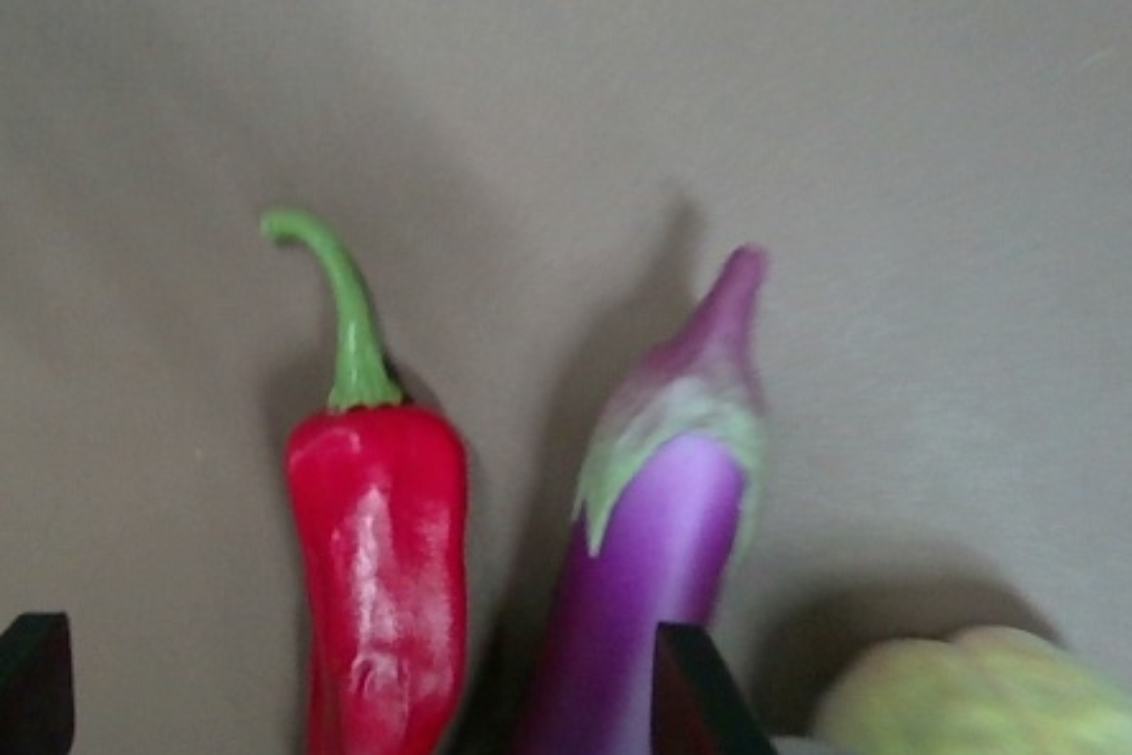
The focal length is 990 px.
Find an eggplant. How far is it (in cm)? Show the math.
Location: (648, 575)
Opposite edges: (563, 564), (711, 612)
Span in the image = sqrt((711 - 563)^2 + (612 - 564)^2) = 156 px
Real span ≈ 3.3 cm
Depth = focal length * real span / span in the image = 990 * 3.3 / 156 = 20.9 cm
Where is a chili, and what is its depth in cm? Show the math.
Location: (376, 600)
Opposite edges: (303, 554), (465, 541)
Span in the image = sqrt((465 - 303)^2 + (554 - 541)^2) = 163 px
Real span ≈ 3.6 cm
Depth = focal length * real span / span in the image = 990 * 3.6 / 163 = 21.9 cm
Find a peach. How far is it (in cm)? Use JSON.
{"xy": [1005, 728], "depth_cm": 21.1}
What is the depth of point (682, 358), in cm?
21.0
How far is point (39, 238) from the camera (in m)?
0.239
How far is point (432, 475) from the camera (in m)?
0.213
